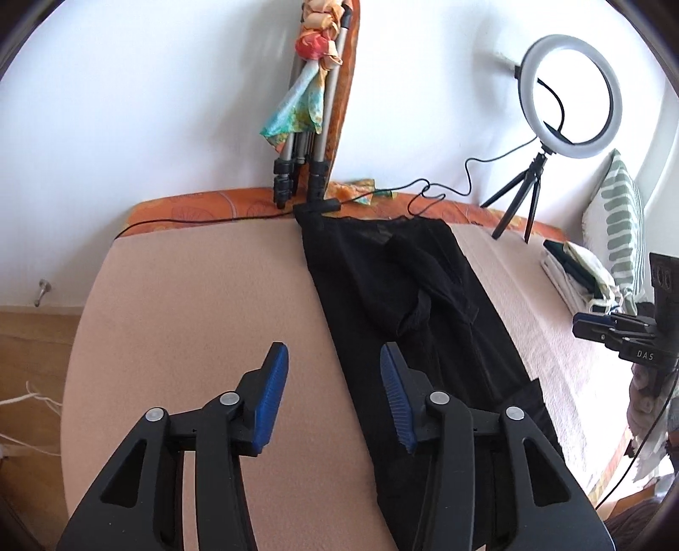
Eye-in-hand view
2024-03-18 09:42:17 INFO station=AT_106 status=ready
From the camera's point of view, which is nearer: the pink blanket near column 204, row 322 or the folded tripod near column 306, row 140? The pink blanket.
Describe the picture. A black garment lies on a pinkish-beige padded surface in front of two gripper jaws, with a ring light on a small tripod, a folded tripod wrapped in colourful fabric and a striped cushion near a white wall.
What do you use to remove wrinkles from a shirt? An iron or a steamer
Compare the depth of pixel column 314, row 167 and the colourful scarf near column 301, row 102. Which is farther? Pixel column 314, row 167.
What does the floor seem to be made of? Wood
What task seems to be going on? Folding a black garment
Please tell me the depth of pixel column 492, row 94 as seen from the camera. Roughly 31.5 cm.
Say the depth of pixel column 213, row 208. Roughly 35.9 cm.
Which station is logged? The logged station is AT_106.
